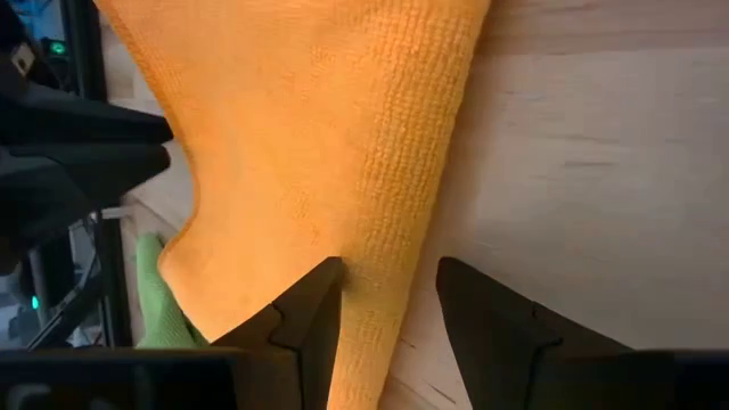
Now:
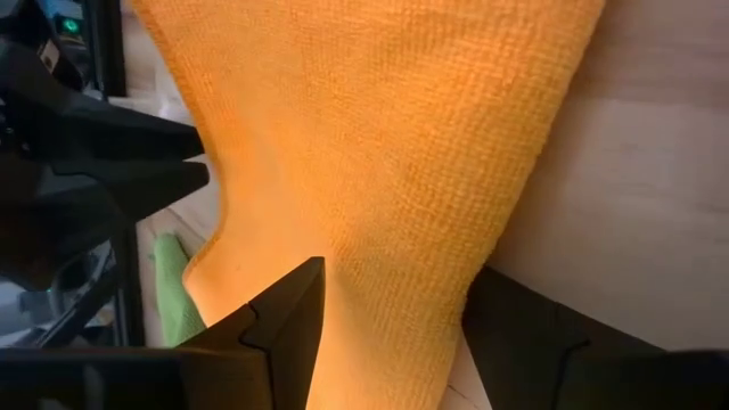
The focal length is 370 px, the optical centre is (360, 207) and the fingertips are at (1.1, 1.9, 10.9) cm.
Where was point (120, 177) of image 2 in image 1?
[79, 159]
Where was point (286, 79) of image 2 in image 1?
[240, 64]
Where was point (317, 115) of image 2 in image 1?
[269, 96]
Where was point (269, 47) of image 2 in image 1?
[223, 35]
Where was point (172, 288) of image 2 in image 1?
[151, 283]
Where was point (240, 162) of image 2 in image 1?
[208, 148]
